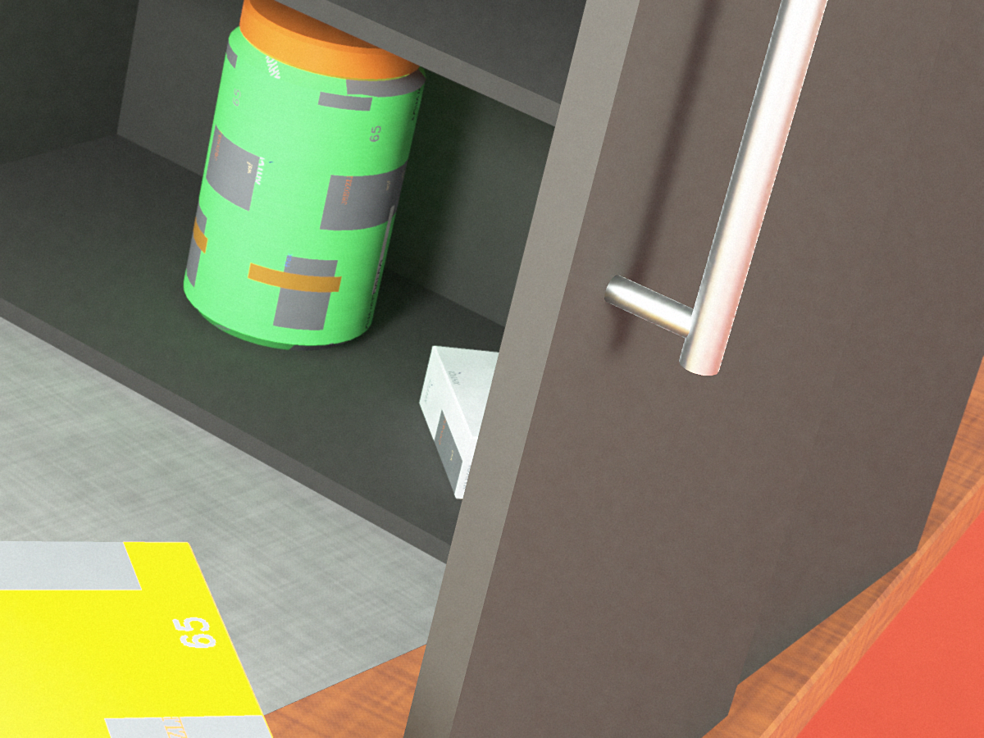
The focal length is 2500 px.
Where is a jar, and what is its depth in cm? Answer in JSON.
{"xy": [300, 180], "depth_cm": 107.4}
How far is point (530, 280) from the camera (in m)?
0.65
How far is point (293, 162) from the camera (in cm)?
107.0
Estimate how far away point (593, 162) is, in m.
0.63
